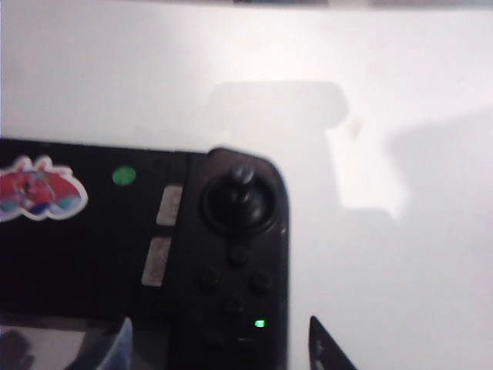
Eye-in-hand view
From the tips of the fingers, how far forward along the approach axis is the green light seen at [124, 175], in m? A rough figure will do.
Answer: 0.07 meters
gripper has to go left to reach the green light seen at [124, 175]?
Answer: yes
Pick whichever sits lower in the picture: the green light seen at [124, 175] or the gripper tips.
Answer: the gripper tips
